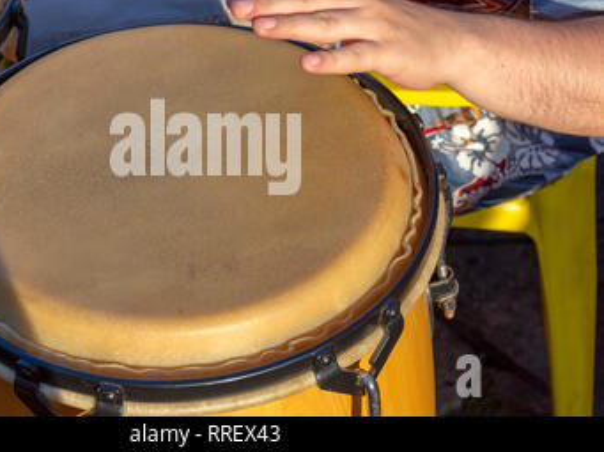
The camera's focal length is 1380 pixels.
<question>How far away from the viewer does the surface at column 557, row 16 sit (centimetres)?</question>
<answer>90.5cm</answer>
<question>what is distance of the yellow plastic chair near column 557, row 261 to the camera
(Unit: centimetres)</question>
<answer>106.6cm</answer>
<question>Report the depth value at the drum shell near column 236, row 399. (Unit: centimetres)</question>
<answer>73.1cm</answer>
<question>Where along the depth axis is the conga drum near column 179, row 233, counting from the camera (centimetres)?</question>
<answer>76.9cm</answer>
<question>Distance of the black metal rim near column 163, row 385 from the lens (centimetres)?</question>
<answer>72.8cm</answer>
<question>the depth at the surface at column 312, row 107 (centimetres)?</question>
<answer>83.0cm</answer>
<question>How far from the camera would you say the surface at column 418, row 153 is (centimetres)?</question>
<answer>84.0cm</answer>
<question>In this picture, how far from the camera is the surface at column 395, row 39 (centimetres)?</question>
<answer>84.1cm</answer>
